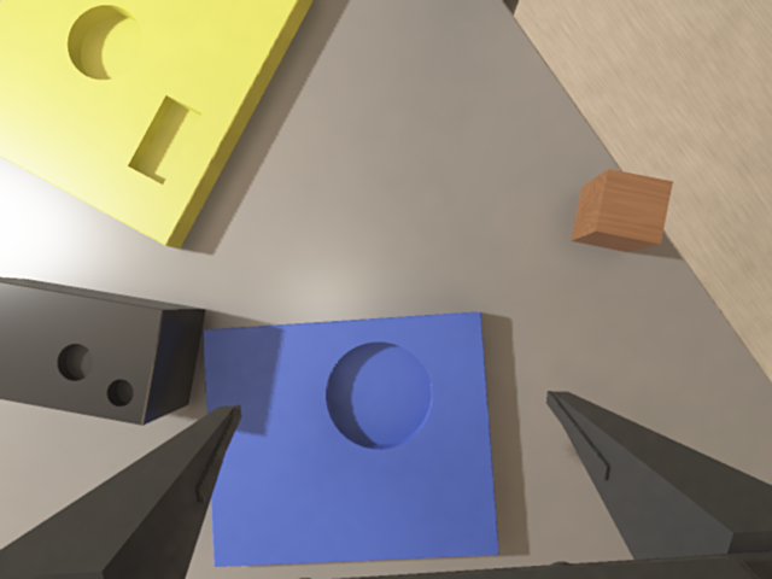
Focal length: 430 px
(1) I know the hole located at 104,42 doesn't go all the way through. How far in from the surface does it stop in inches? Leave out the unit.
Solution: 0.3
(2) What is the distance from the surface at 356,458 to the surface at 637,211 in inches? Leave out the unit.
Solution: 5.9
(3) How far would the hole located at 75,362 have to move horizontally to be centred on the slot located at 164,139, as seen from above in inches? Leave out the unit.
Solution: 3.8
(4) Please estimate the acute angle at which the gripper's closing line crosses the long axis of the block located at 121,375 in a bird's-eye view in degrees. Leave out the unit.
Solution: 11
